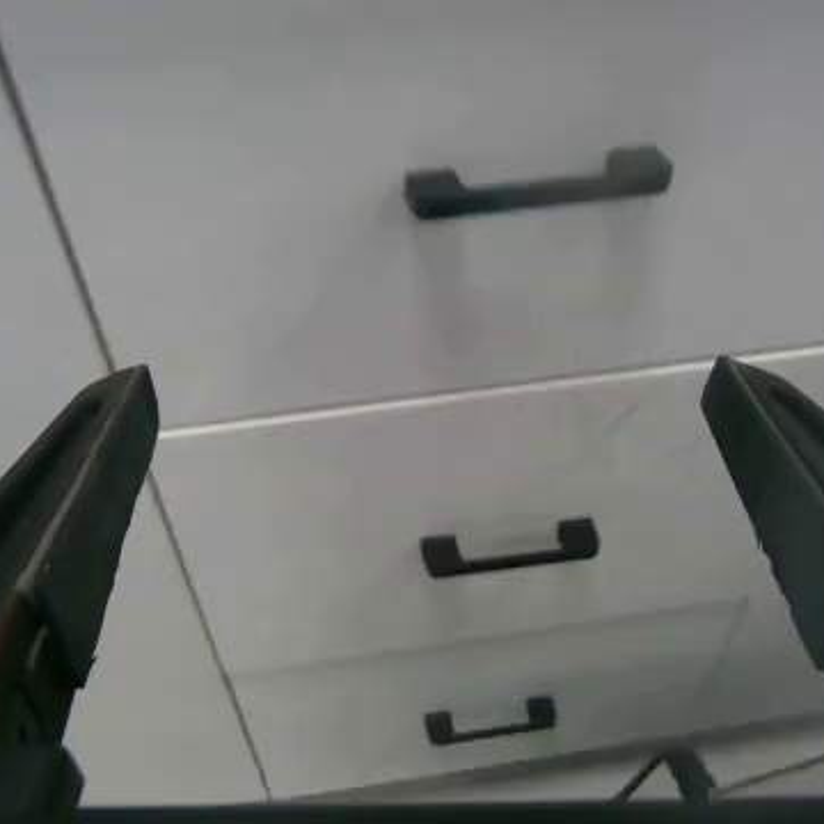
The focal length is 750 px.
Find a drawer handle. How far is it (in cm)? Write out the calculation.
Location: (639, 168)
Endpoints: (406, 197), (672, 167)
Span in the image = sqrt((672 - 406)^2 + (197 - 167)^2) = 268 px
Actual span: about 10.2 cm
Depth = focal length * actual span / span in the image = 750 * 10.2 / 268 = 28.5 cm
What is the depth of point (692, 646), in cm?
57.1
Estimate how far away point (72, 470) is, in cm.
10.0
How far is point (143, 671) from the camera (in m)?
0.468
